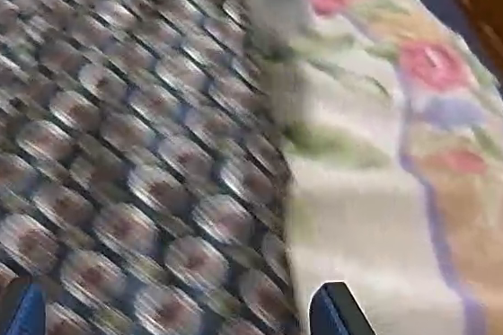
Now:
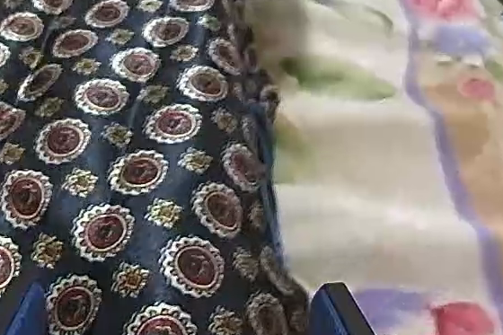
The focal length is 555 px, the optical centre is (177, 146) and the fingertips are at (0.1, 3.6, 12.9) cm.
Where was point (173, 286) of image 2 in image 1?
out of view
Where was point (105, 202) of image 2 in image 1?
[163, 283]
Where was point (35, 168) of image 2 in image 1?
[98, 251]
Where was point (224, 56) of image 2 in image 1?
[266, 155]
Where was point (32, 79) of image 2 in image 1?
[94, 168]
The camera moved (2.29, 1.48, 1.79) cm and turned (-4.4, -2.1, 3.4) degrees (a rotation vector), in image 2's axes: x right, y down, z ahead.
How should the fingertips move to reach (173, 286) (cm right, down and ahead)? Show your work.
Same point in image 1: out of view, so can't triangulate
Estimated depth ≈ 12.3 cm
Right of the camera = (x - centre x) · depth / focal length = (173 - 177) · 12.3 / 555 = -0.1 cm
Down from the camera = (y - centre y) · depth / focal length = (286 - 146) · 12.3 / 555 = 3.1 cm
Offset = (right, down, depth) - fingertips = (-0.1, 3.1, 12.3) - (0.1, 3.6, 12.9) = (-0.2, -0.5, -0.6) cm
Between the fingers? yes
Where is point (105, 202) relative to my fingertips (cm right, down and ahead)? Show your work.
Same point in image 1: (163, 283)
Lens distortion: small
Corrected for the turn = (163, 283) rotated by (4.4, 2.1, -3.4) degrees = (190, 239)
Parallax in x = 190 - 105 = 85 px
Pixels from centre = 190 - 177 = 13 px
Depth = (focal length · move right - pixels from centre · move ahead) / parallax = (555 · 2.29 - 13 · 1.79) / 85 = (1270.95 - 23.27) / 85 = 1247.68 / 85 = 14.7 cm
Right of the camera = (x - centre x) · depth / focal length = (105 - 177) · 14.7 / 555 = -1.9 cm
Down from the camera = (y - centre y) · depth / focal length = (202 - 146) · 14.7 / 555 = 1.5 cm
Offset = (right, down, depth) - fingertips = (-1.9, 1.5, 14.7) - (0.1, 3.6, 12.9) = (-2.0, -2.1, 1.8) cm
Between the fingers? no
